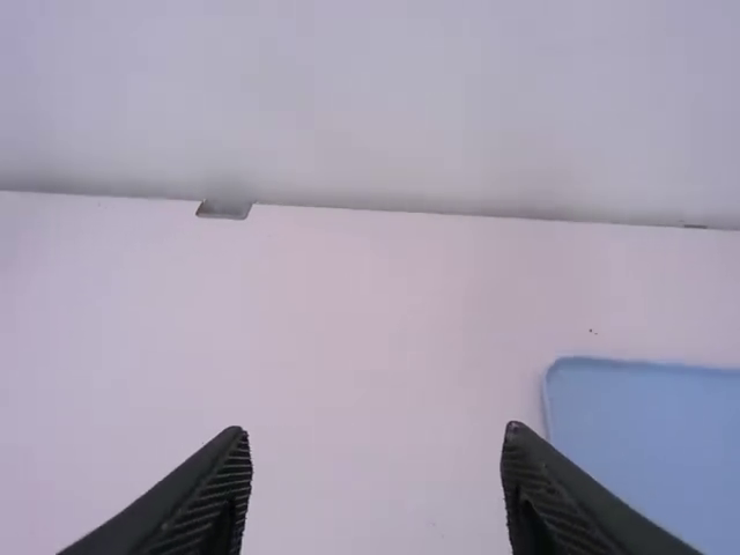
- Work out how far the surface at (x=172, y=511) is from the camera's viewpoint. Measure in centimeters.
- The surface at (x=172, y=511) sits 6.1 cm from the camera.
- Need depth of the surface at (x=605, y=280) from the camera. Measure in centimeters.
- From the lens, the surface at (x=605, y=280) is about 47.7 cm away.
- I need to know which of the surface at (x=411, y=191) and the surface at (x=693, y=74) is farther from the camera.
- Of the surface at (x=411, y=191) and the surface at (x=693, y=74), the more remote from the camera is the surface at (x=411, y=191).
- Could you estimate how far the surface at (x=94, y=249) is from the camera in centimeters?
- The depth of the surface at (x=94, y=249) is 51.4 cm.
- How far is the surface at (x=438, y=201) from where the picture was taken in centimeters?
- The surface at (x=438, y=201) is at a depth of 56.4 cm.
- how far away is the surface at (x=20, y=464) from the camera in this shot
Measure in centimeters.
- The estimated depth of the surface at (x=20, y=464) from the camera is 35.1 cm.
- Based on this photo, what's the distance between the surface at (x=411, y=191) and the surface at (x=693, y=74) in centimeters?
- The estimated distance from the surface at (x=693, y=74) to the surface at (x=411, y=191) is 30.0 cm.
